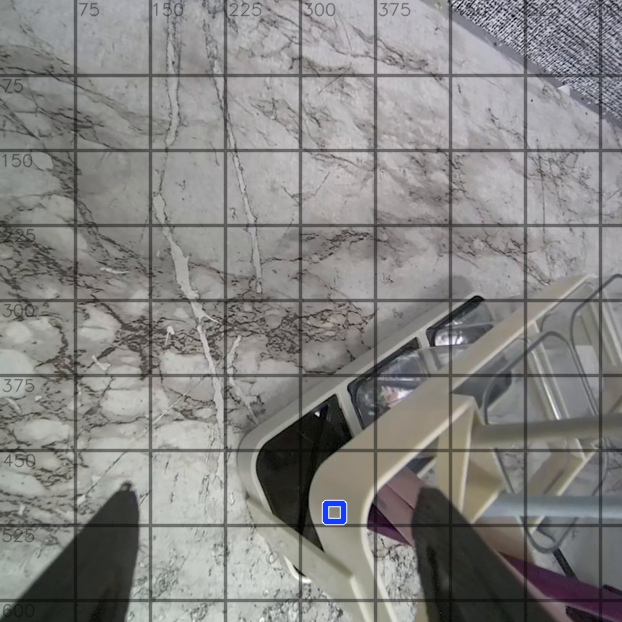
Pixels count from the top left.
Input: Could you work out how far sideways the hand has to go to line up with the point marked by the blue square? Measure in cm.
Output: right 2.3
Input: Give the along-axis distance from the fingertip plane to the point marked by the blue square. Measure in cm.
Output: 3.3
